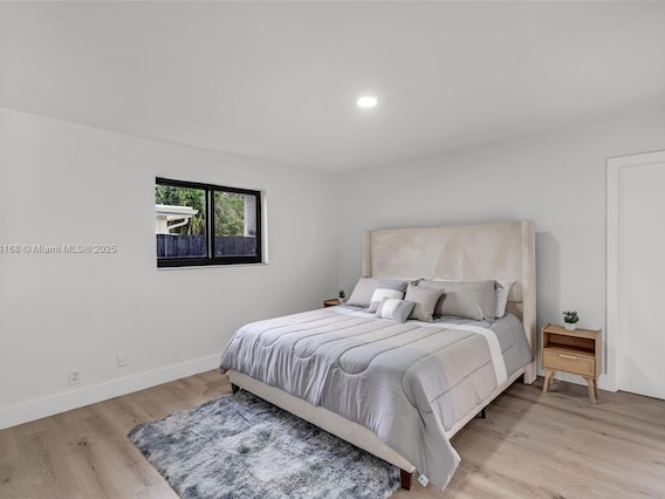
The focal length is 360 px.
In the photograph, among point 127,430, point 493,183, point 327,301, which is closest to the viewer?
point 127,430

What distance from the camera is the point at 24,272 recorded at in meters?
2.83

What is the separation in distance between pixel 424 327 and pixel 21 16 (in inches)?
121

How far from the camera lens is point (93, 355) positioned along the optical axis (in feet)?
10.4

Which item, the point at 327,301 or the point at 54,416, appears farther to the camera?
the point at 327,301

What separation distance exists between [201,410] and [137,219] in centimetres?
183

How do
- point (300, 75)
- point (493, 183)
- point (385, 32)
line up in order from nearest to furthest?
point (385, 32)
point (300, 75)
point (493, 183)

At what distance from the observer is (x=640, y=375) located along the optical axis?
3011 millimetres

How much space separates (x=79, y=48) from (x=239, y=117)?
1167 mm

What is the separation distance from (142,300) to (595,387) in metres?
4.11

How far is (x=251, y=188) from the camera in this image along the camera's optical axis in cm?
432

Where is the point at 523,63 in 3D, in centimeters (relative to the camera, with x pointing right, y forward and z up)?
(113, 209, 109)

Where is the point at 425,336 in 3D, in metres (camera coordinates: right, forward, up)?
(0.70, 2.69, -0.65)

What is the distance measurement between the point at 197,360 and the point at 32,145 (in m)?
2.37

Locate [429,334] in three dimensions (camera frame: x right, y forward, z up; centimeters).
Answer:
(74, 275, -65)

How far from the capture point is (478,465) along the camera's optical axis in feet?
6.98

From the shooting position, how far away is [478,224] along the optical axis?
3.77 m

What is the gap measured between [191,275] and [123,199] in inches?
38.1

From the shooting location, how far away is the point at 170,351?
364 cm

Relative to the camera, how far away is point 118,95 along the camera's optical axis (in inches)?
99.2

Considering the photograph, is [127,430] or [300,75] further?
[127,430]

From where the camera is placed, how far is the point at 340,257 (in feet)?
17.6

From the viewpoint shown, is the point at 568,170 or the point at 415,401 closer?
the point at 415,401
